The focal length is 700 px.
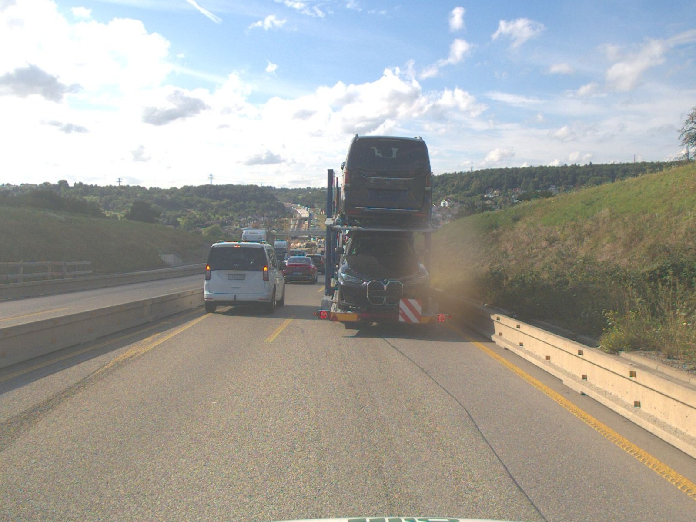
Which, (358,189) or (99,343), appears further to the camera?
(358,189)

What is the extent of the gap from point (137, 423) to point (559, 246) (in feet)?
105

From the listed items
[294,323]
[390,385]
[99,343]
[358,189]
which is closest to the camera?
[390,385]

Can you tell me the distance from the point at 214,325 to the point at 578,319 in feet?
25.1

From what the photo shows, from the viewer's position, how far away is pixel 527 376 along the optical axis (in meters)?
9.05

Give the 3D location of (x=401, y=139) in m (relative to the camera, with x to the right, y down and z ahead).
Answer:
(1.05, -2.27, 13.71)

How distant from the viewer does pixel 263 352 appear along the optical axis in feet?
36.2

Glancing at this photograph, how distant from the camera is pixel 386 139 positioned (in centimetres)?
1391

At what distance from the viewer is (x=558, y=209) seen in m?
48.3

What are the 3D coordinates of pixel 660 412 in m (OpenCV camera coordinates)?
(2.79, 1.28, 6.20)

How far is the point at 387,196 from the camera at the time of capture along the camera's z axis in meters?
13.9

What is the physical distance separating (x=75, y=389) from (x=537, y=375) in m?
5.68

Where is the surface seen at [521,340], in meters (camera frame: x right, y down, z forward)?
(2.80, 1.22, 11.25)

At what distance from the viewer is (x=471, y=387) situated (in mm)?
8311

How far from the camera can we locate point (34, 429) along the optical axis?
242 inches

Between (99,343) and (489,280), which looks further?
(489,280)

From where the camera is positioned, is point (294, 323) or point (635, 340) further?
point (294, 323)

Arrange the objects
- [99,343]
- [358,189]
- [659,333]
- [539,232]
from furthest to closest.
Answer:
1. [539,232]
2. [358,189]
3. [99,343]
4. [659,333]

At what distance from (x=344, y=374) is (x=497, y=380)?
76.9 inches

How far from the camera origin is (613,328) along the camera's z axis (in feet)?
38.8

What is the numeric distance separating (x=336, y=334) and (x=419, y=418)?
23.5 feet

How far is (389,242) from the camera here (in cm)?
1514

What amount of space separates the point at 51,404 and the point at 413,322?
7320 millimetres
